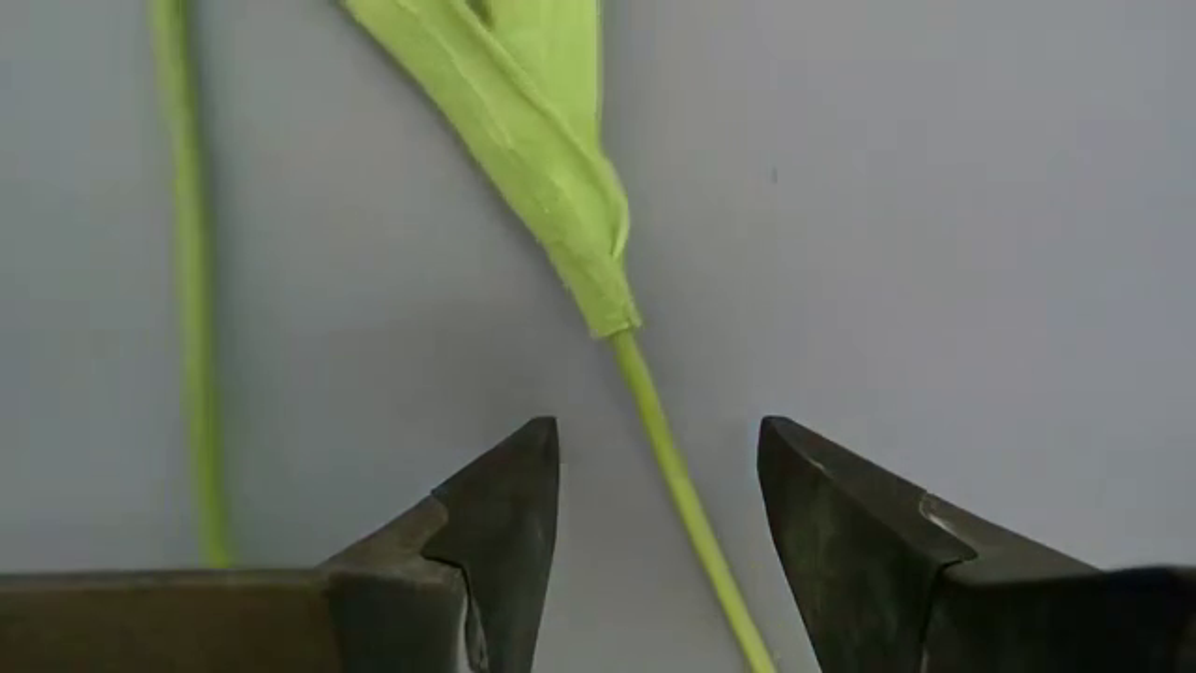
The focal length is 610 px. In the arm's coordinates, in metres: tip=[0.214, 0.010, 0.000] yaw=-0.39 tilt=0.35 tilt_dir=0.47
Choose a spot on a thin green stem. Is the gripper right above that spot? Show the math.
Thin green stem: pixel (669, 464)
Spot straight below the gripper: (649, 439)
Offset right in the image ≈ 0.005 m
Offset up in the image ≈ -0.006 m
Image right, in the arm's axes = (cos(yaw), sin(yaw)) = (cos(-0.39), sin(-0.39)) = (0.925, -0.380)
Image up, in the arm's axes = (-sin(yaw), cos(yaw)) = (0.380, 0.925)
Move = offset right × image right + offset up × image up = 0.005 × (0.925, -0.380) + (-0.006) × (0.380, 0.925) = (0.002, -0.007) m
Goal = tip + move = (0.214, 0.010) + (0.002, -0.007) = (0.216, 0.003) m
Length of the move = √(0.002² + (-0.007)²) = 0.007 m
Lined up (within 0.02 m)? 0.007 < 0.02, so yes
